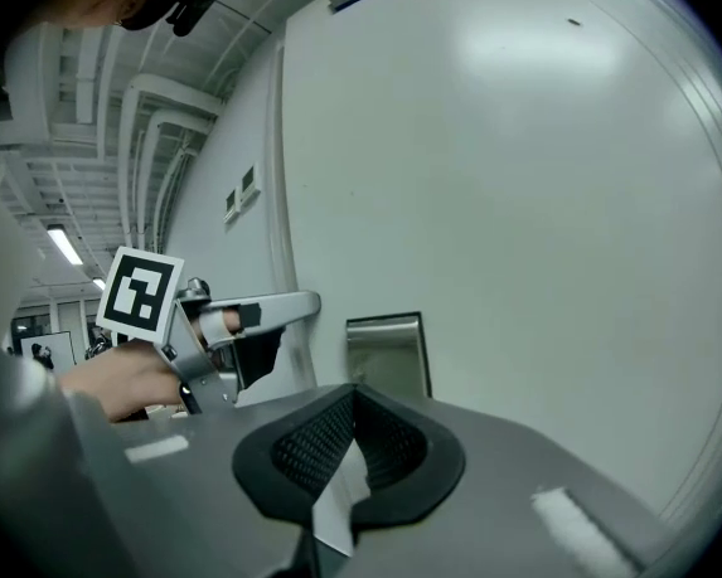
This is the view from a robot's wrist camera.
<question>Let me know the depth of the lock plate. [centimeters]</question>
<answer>The lock plate appears at a camera distance of 16 cm.</answer>
